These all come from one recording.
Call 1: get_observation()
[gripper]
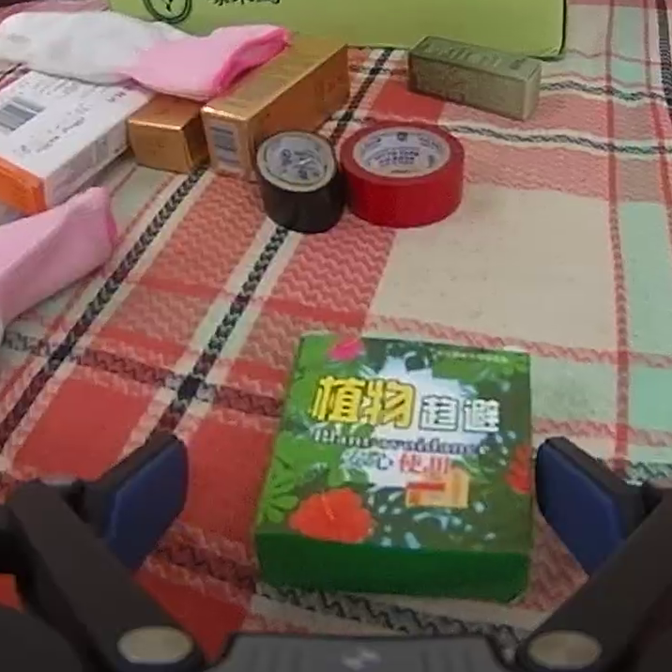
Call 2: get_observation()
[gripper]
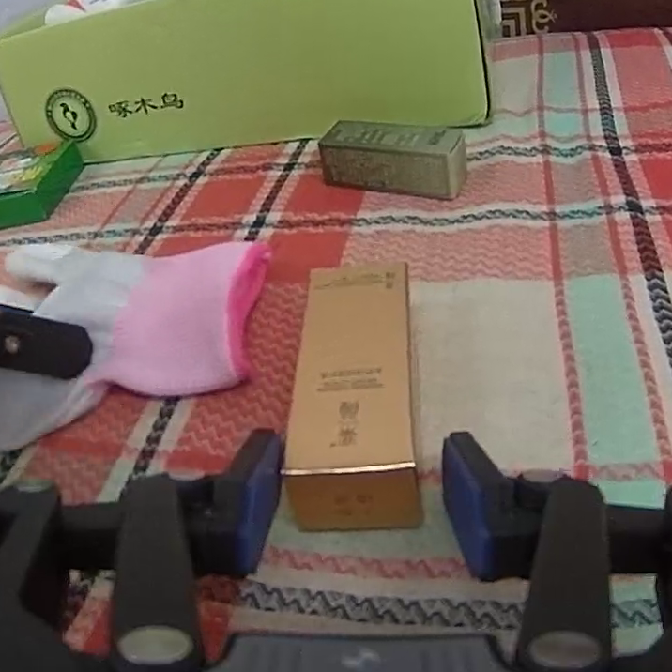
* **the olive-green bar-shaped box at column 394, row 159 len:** 64 mm
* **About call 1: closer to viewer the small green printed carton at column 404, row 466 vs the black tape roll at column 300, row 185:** the small green printed carton
